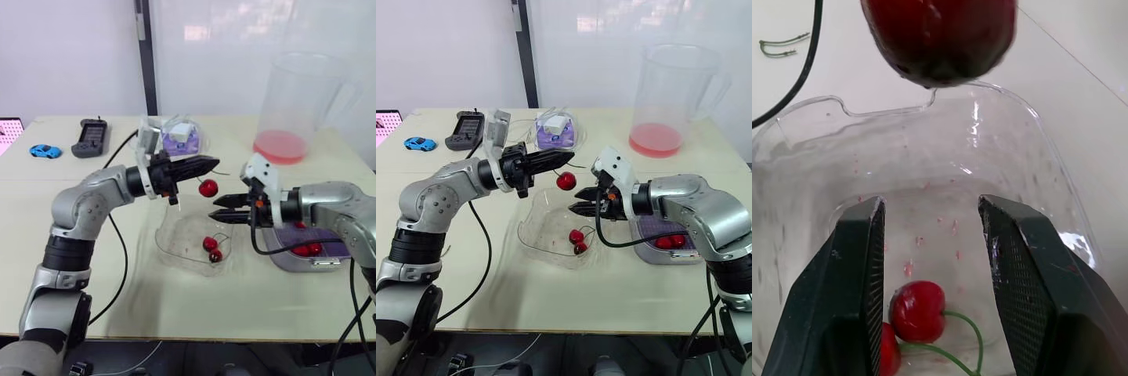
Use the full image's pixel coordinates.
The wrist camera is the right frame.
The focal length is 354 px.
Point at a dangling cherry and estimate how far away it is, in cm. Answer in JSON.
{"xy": [937, 16], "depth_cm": 5.8}
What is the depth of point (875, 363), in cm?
6.6
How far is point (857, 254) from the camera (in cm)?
6.8
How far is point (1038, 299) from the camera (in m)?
0.062
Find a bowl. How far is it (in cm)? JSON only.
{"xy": [793, 222], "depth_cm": 24.5}
